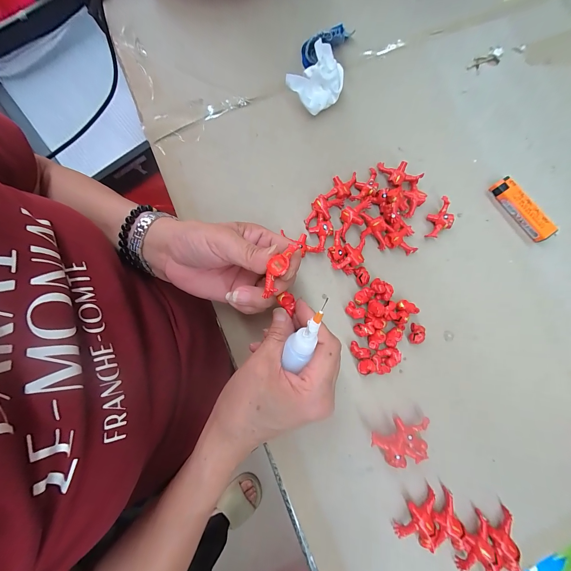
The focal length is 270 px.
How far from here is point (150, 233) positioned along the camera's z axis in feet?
0.83

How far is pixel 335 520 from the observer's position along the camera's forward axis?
10.14 inches

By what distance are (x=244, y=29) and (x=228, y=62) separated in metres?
0.06

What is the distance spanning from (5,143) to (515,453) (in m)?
0.56

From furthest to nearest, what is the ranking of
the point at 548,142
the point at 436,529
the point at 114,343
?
1. the point at 548,142
2. the point at 436,529
3. the point at 114,343

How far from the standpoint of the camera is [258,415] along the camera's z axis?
0.607ft

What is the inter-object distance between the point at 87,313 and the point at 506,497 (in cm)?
40.1

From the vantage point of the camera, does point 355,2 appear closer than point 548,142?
No

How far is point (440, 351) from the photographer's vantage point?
27.9 centimetres

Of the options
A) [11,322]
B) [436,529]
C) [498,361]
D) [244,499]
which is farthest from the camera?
[244,499]

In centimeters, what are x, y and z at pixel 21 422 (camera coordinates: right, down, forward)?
(-15.0, 7.8, 15.3)

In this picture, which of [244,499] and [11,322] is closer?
[11,322]

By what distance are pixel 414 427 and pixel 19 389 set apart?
30.7 cm

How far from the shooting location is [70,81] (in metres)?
0.61

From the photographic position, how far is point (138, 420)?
0.20 meters

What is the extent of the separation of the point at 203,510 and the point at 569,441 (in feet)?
1.13

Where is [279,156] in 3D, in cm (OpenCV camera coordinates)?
(-0.7, -15.2, 31.6)

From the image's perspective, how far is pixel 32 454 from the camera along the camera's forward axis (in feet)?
0.49

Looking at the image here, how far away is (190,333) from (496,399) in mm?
330

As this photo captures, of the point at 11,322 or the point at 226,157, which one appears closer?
the point at 11,322

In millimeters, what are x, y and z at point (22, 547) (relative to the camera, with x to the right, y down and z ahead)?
(-134, 133, 136)

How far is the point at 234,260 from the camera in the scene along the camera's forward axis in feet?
0.71

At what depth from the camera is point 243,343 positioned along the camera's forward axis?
294mm
